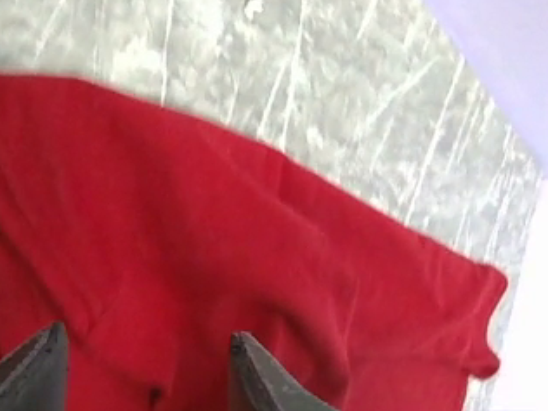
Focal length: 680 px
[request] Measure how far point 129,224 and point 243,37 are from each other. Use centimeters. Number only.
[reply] 11.7
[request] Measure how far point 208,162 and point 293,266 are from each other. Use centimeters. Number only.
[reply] 6.8
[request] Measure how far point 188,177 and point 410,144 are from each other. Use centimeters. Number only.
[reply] 26.9
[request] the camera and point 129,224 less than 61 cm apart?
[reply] yep
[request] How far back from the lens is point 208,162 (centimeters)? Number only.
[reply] 27.6
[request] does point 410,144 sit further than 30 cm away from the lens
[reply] yep
